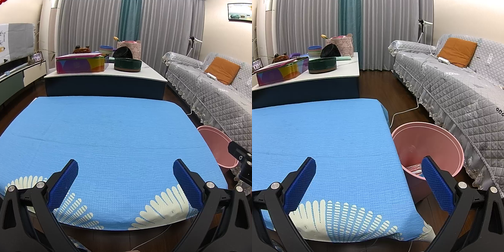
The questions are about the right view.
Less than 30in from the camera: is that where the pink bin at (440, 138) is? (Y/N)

Y

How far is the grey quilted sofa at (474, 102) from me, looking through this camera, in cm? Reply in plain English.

The distance from the camera to the grey quilted sofa at (474, 102) is 48.5cm.

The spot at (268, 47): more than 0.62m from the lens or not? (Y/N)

Y

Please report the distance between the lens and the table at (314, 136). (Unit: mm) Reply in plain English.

The distance between the lens and the table at (314, 136) is 334mm.

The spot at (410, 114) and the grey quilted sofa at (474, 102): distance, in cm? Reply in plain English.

Going straight from the spot at (410, 114) to the grey quilted sofa at (474, 102) covers 61.9cm.

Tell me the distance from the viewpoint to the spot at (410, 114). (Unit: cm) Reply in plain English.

The spot at (410, 114) appears at a camera distance of 107.6cm.

